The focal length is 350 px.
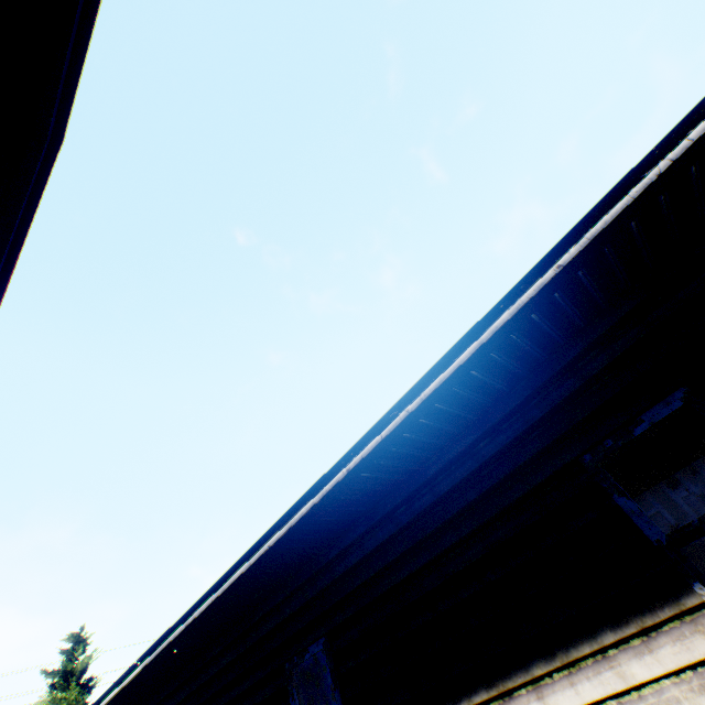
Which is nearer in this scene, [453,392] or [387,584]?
[453,392]

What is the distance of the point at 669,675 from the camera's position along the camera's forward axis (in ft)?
8.11

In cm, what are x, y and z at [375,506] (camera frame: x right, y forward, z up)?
(30, 475, -207)

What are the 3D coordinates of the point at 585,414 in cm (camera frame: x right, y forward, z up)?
(218, 330, -58)

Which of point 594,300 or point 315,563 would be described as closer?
point 594,300

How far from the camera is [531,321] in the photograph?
10.4 ft

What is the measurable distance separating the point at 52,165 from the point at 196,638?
7.10m

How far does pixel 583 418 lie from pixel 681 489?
10.0 meters

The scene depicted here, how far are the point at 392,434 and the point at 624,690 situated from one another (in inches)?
97.8

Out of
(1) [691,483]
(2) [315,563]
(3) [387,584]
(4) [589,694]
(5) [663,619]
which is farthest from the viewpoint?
(1) [691,483]

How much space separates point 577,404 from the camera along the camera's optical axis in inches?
133

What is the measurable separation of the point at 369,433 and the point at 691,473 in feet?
37.5

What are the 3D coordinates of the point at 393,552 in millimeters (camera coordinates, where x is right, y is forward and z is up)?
(508, 4336, -2459)

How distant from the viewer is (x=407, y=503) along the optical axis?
4402mm

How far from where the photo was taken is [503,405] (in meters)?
3.88

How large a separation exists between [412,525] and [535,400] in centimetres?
207

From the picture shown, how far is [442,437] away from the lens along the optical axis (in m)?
4.10

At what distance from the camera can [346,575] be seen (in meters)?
4.75

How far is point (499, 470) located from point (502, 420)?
1.75 ft

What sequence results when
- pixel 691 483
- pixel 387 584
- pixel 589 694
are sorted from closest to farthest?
1. pixel 589 694
2. pixel 387 584
3. pixel 691 483

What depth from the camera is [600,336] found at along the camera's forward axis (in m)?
3.39

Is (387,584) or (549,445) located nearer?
(549,445)

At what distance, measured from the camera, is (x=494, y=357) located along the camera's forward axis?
11.0 ft
